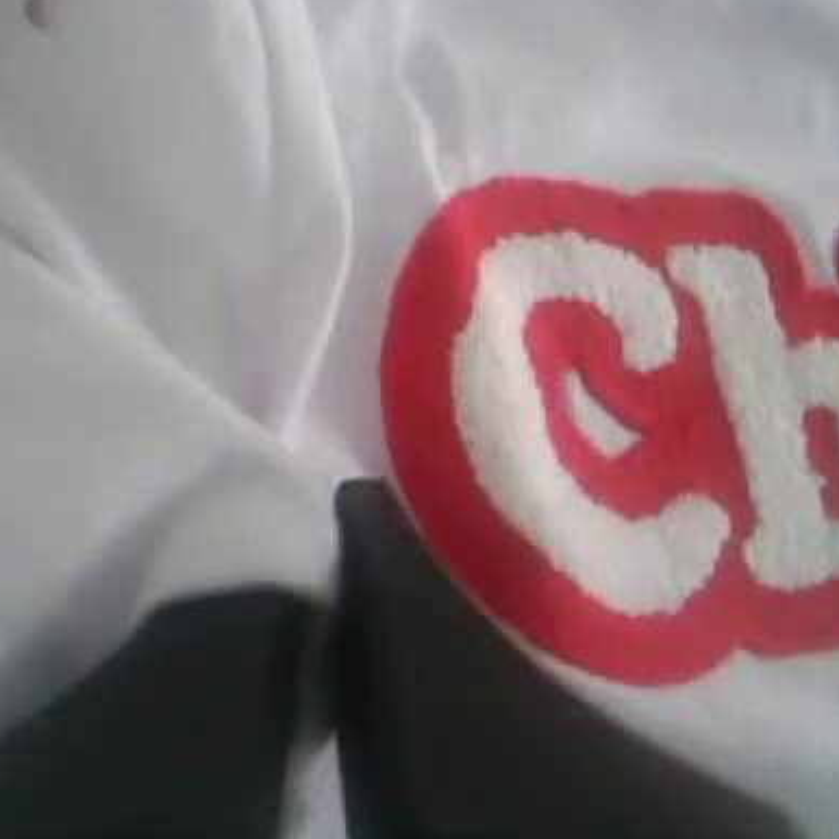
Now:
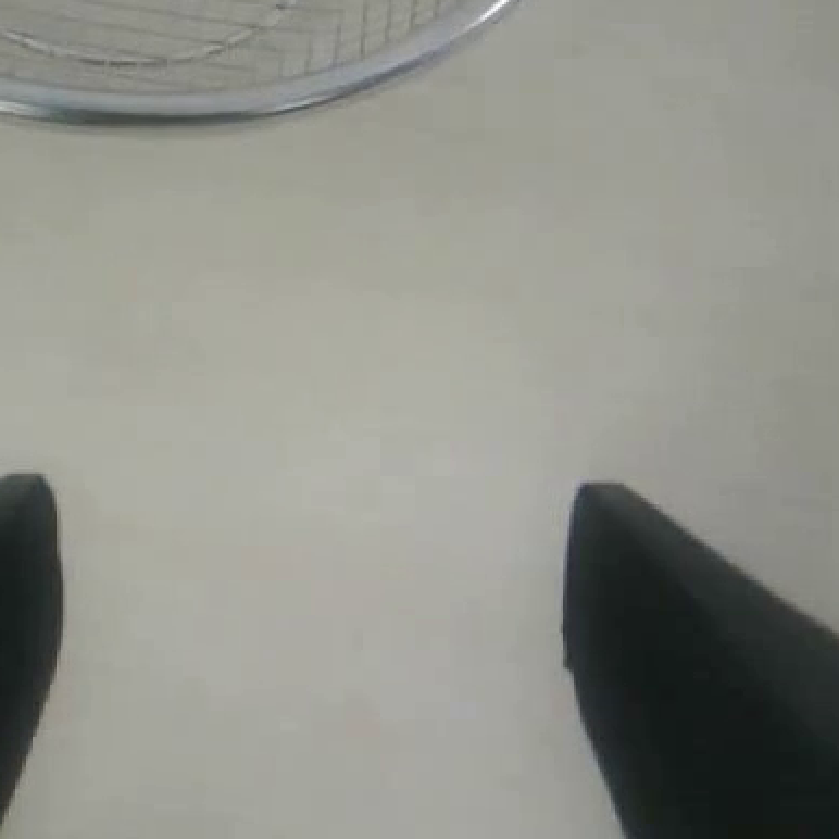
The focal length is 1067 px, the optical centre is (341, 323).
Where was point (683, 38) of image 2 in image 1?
out of view
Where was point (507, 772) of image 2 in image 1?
out of view
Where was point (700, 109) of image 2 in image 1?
out of view
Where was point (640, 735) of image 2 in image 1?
on the gripper
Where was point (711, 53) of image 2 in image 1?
out of view
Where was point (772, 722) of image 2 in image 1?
on the gripper
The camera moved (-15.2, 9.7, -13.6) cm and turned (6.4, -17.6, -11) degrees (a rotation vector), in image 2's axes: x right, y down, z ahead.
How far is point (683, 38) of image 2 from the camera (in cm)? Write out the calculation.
Match in image 1: out of view, so can't triangulate
Depth by eye ≈ 26.7 cm
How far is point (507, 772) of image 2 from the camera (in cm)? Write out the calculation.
Match in image 1: out of view, so can't triangulate
Depth by eye ≈ 20.2 cm
